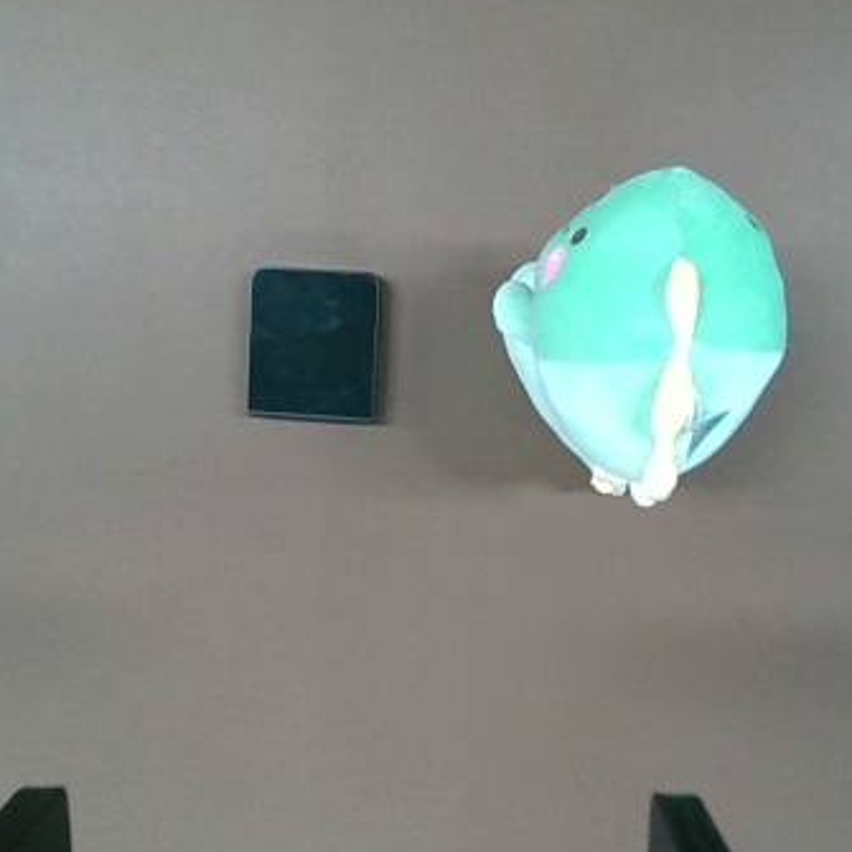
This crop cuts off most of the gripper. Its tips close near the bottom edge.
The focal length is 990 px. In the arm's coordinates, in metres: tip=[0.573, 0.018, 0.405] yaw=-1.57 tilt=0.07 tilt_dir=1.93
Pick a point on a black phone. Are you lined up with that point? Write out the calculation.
Black phone: at (316, 316)
Going straight down, the gripper lands at: (457, 462)
Error right in the image ~ -0.078 m
Error up in the image ~ 0.084 m
Image right, in the arm's axes = (cos(yaw), sin(yaw)) = (cos(-1.57), sin(-1.57)) = (0.001, -1.000)
Image up, in the arm's axes = (-sin(yaw), cos(yaw)) = (1.000, 0.001)
Move = error right * image right + error up * image up = -0.078 * (0.001, -1.000) + 0.084 * (1.000, 0.001) = (0.084, 0.078) m
New position = tip + move = (0.573, 0.018) + (0.084, 0.078) = (0.657, 0.096) m
Distance to move = sqrt(0.084**2 + 0.078**2) = 0.115 m
Lined up (within 0.02 m)? 0.115 >= 0.02, so no
